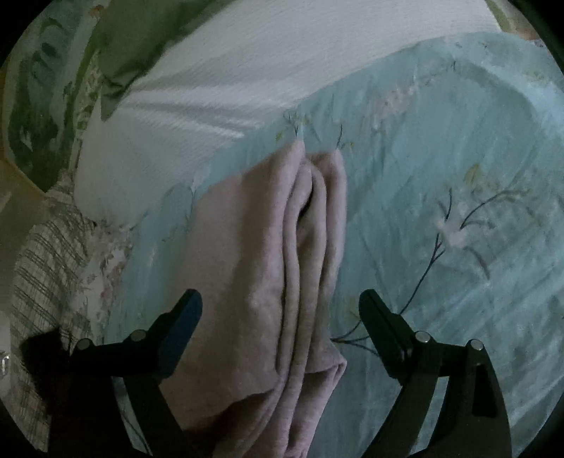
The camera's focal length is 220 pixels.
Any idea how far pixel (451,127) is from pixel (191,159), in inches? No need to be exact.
About 19 inches apart.

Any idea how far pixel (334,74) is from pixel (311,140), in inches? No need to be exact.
About 7 inches apart.

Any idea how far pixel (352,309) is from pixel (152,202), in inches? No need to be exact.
About 24 inches apart.

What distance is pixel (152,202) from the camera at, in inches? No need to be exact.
Pixel (152,202) sits about 22 inches away.

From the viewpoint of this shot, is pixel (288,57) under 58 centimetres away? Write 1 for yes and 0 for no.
1

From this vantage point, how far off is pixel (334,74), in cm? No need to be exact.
Looks like 30 centimetres.

